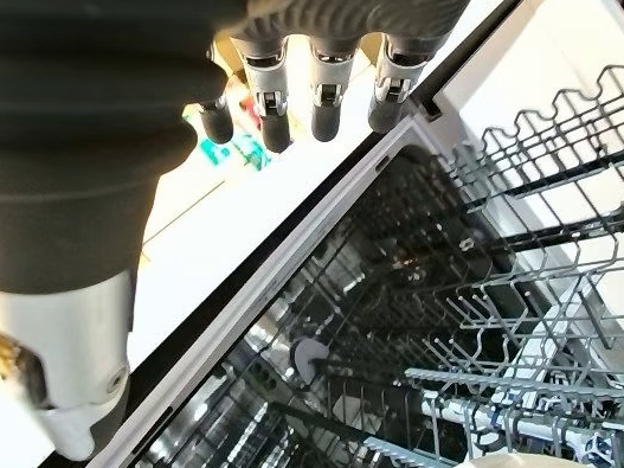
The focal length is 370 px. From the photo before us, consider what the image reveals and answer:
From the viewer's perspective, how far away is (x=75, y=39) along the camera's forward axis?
45 millimetres

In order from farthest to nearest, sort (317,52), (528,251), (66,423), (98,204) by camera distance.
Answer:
(528,251) → (317,52) → (66,423) → (98,204)

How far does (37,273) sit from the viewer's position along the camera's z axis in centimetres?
6.0

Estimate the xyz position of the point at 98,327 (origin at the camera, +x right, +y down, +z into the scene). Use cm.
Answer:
(-4.3, 1.9, 7.3)

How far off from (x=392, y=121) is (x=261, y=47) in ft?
0.260

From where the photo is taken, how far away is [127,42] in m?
0.050

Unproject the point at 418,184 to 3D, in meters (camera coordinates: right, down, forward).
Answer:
(0.145, -0.068, 0.529)

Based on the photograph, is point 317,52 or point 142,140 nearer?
point 142,140

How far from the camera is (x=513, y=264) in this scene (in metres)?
0.531

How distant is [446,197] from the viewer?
1.764ft

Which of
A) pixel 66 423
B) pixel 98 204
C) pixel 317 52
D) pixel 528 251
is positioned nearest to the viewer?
pixel 98 204

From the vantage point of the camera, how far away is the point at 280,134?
19.6cm

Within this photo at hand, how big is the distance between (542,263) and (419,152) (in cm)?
20.9

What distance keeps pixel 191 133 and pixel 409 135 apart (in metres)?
0.478

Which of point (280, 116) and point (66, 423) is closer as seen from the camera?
point (66, 423)

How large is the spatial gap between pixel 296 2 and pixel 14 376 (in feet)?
0.312

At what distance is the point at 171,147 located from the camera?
0.208 ft

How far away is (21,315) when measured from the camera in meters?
0.064

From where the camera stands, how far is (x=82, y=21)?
0.146ft

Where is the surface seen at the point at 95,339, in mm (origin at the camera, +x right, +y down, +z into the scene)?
(-45, 22, 74)

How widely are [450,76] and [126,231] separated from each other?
59.4cm

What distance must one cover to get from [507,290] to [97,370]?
1.675 ft

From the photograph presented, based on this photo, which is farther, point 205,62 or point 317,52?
point 317,52
